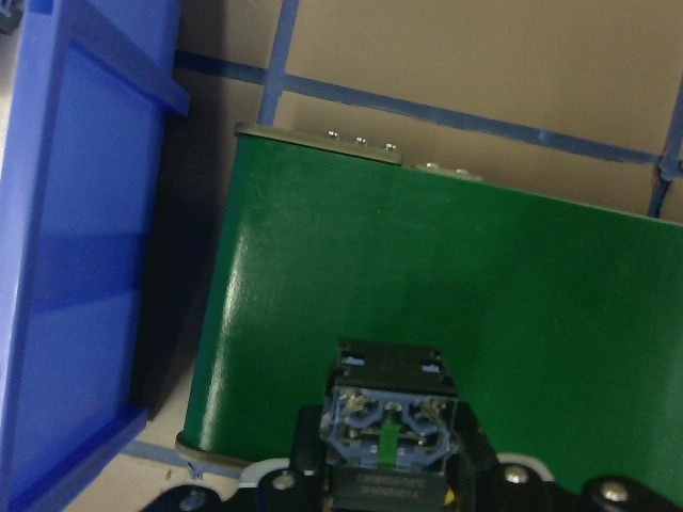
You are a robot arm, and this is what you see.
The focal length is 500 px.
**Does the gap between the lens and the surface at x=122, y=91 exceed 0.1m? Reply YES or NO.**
YES

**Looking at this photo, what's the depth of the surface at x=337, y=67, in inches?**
The camera is 12.0in from the surface at x=337, y=67.

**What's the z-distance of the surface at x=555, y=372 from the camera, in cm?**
About 24.7cm from the camera.

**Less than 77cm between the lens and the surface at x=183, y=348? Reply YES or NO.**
YES

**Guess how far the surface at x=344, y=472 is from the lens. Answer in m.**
0.139m.

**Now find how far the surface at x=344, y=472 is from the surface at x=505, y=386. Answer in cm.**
That's roughly 13.2cm.

